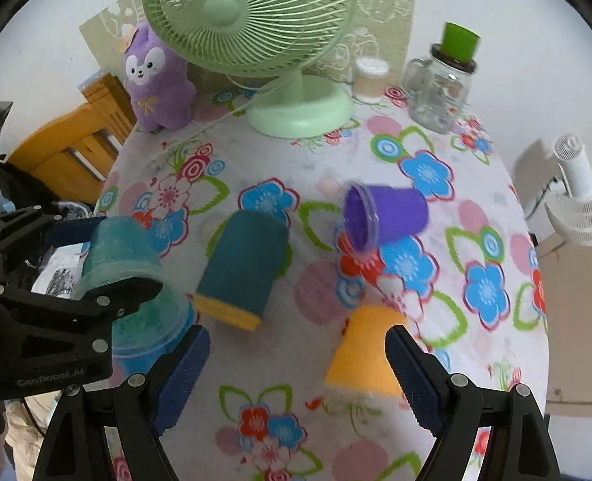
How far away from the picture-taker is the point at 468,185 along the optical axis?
29.2cm

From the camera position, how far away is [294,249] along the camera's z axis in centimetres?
27.1

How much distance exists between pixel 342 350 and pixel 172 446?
228mm

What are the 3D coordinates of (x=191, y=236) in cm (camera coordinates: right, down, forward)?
(-12.8, -0.7, 29.0)

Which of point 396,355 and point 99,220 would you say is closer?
point 396,355

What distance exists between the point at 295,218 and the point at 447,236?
18.6cm

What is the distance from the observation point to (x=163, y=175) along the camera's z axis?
13.43 inches

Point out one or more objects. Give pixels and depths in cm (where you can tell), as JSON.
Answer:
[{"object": "white fan", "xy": [583, 198]}, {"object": "glass jar", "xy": [440, 93]}, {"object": "purple plush", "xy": [157, 85], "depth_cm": 30.6}, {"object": "purple cup", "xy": [384, 221], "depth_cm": 20.9}, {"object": "green fan", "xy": [267, 44]}, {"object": "table", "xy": [299, 462], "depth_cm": 17.5}]

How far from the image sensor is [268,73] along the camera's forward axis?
0.238 meters

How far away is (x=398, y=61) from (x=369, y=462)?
60.0cm

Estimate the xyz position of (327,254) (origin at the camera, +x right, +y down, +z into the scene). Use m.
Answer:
(0.033, 0.014, 0.266)

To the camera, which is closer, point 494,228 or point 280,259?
point 280,259

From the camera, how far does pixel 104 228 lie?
13.5 cm

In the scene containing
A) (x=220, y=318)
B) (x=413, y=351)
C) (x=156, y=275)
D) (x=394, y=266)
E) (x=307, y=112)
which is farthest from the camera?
(x=307, y=112)

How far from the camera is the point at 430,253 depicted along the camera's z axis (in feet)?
0.839

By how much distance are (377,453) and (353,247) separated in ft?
0.736

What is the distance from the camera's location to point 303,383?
0.696 feet

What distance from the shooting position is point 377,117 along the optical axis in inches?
14.01
